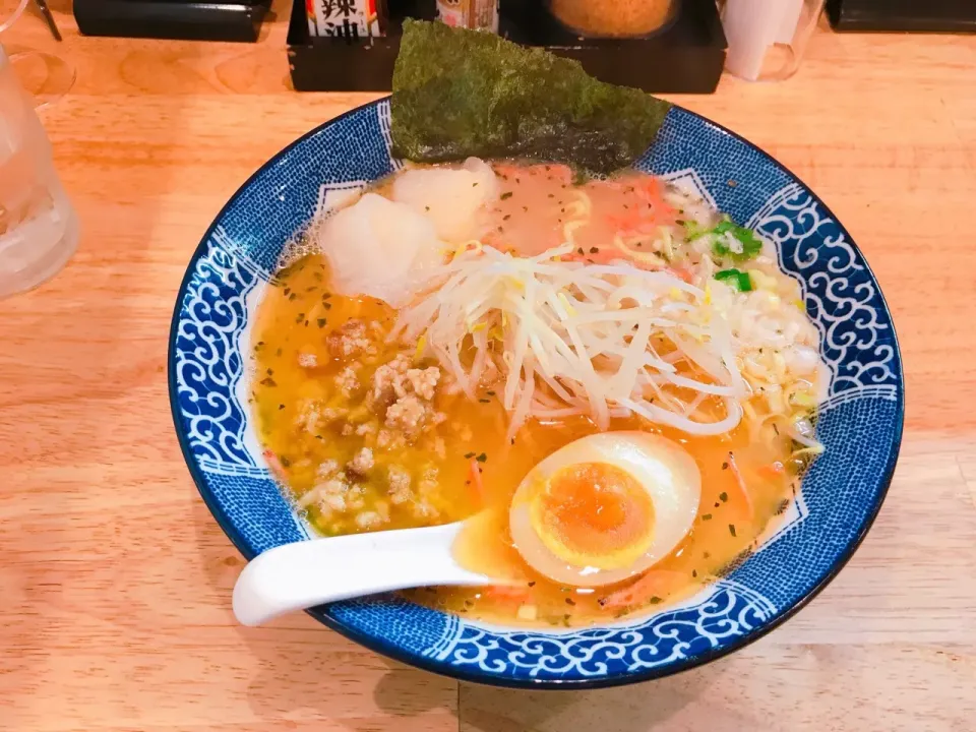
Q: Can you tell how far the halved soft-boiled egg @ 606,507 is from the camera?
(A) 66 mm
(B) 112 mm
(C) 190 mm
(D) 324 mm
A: (D) 324 mm
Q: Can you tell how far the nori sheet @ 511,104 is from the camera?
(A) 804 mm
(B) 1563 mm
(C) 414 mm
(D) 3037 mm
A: (C) 414 mm
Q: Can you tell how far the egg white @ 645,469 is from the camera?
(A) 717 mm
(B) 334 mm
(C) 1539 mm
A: (B) 334 mm
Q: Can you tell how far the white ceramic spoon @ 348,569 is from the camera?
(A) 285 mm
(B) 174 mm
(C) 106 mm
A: (A) 285 mm
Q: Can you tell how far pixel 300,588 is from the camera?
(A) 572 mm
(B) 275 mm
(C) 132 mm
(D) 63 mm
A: (B) 275 mm
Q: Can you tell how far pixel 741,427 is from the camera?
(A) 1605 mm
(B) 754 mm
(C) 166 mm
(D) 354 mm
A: (D) 354 mm
